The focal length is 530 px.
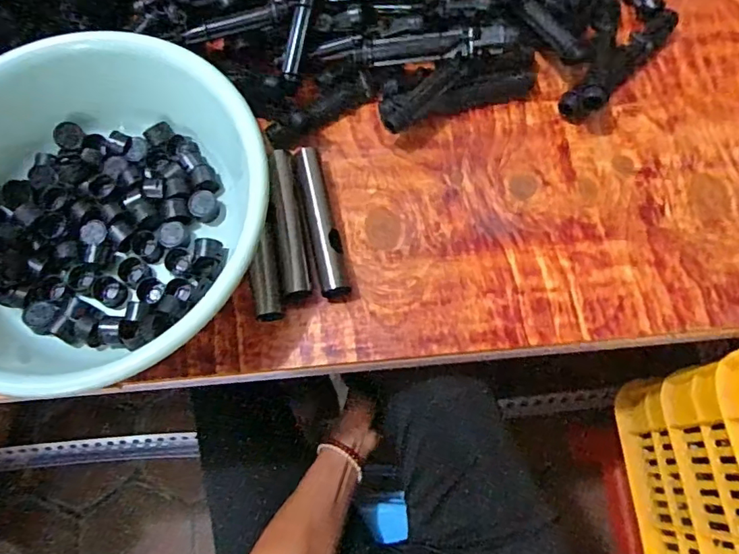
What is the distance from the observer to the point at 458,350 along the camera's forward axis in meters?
0.447

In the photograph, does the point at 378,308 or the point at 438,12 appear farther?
the point at 438,12

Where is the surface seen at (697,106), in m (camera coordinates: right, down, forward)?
(0.301, -0.157, 0.524)

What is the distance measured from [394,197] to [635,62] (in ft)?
0.889

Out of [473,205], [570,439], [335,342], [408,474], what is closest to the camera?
[335,342]

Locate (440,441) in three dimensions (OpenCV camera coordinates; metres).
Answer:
(0.129, 0.303, 0.977)

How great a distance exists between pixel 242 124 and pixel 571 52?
0.974 ft

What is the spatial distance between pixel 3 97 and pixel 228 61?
0.664 feet

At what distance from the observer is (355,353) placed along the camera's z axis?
44.6cm

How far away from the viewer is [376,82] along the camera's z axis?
51.4 cm

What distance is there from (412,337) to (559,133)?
0.786 ft

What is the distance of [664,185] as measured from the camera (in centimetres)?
49.7

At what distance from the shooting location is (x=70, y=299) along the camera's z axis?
0.443m

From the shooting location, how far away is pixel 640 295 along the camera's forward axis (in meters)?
0.463

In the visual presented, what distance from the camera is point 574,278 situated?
1.537 feet

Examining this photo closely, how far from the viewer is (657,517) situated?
0.585 metres

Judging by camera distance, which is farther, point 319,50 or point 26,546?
point 26,546

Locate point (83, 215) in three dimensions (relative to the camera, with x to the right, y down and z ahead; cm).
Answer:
(-26.1, -5.6, 46.3)

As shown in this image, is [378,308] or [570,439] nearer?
[378,308]

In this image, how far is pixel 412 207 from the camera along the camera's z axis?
1.602ft

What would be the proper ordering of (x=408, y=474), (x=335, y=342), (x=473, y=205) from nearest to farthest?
(x=335, y=342) → (x=473, y=205) → (x=408, y=474)

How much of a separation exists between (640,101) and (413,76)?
213 mm

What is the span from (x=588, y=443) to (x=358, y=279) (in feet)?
2.533
